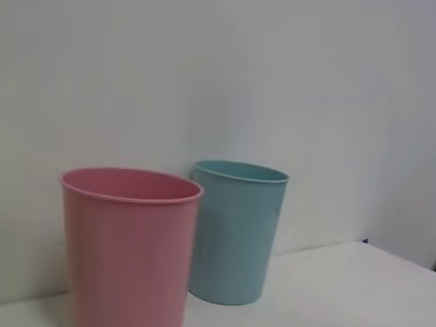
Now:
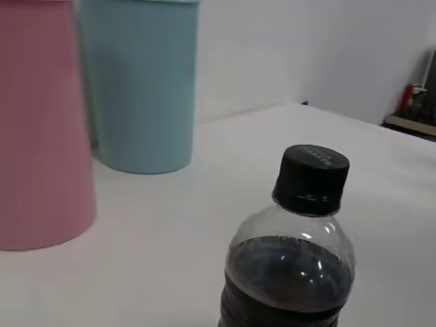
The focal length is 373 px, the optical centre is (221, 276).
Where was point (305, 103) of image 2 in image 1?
[365, 241]
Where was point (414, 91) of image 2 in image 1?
out of view
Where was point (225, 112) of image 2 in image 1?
[293, 248]
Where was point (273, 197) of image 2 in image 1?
out of view
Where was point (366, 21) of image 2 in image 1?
[425, 177]
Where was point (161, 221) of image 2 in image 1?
out of view
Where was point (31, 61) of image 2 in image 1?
[166, 239]
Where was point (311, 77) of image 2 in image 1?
[373, 221]
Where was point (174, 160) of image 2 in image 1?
[248, 295]
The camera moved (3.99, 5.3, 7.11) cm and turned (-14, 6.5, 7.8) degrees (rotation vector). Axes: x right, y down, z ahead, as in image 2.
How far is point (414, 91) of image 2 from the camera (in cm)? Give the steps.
In image 1: out of view, so can't triangulate
Depth by eye ≈ 152.8 cm
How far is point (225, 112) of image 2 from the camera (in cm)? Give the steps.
In image 1: (293, 248)
Lens distortion: small
With the camera's turn undone = (293, 248) rotated by (14, -6.5, -7.8) degrees = (241, 147)
Disparity in y = 147 - 112 = 35 px
Pixels from centre = 147 - 276 = -129 px
Depth = (focal length * move down - pixels from centre * move ahead) / disparity = (373 * 5.3 - (-129) * 7.11) / 35 = (1976.9 - (-917.19)) / 35 = 2894.09 / 35 = 82.7 cm
